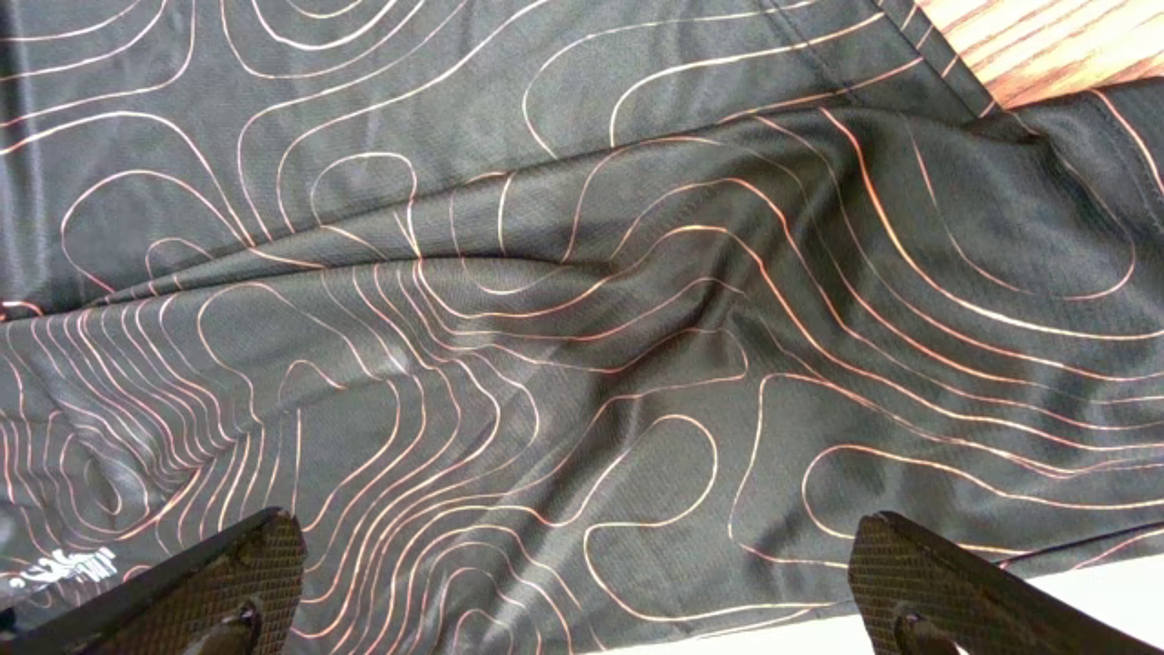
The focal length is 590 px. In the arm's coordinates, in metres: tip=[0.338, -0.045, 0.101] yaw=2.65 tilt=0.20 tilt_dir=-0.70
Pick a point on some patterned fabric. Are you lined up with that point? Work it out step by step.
Patterned fabric: at (588, 290)
Going straight down, the gripper lands at: (644, 308)
Gap right in the image ≈ -0.020 m
Gap up in the image ≈ 0.005 m
Image right, in the arm's axes = (cos(yaw), sin(yaw)) = (cos(2.65), sin(2.65)) = (-0.882, 0.472)
Image up, in the arm's axes = (-sin(yaw), cos(yaw)) = (-0.472, -0.882)
Move = gap right * image right + gap up * image up = -0.020 * (-0.882, 0.472) + 0.005 * (-0.472, -0.882) = (0.015, -0.014) m
New position = tip + move = (0.338, -0.045) + (0.015, -0.014) = (0.353, -0.059) m
Length of the move = sqrt(0.015^2 + (-0.014)^2) = 0.021 m
Lined up (within 0.02 m)? 0.021 >= 0.02, so no
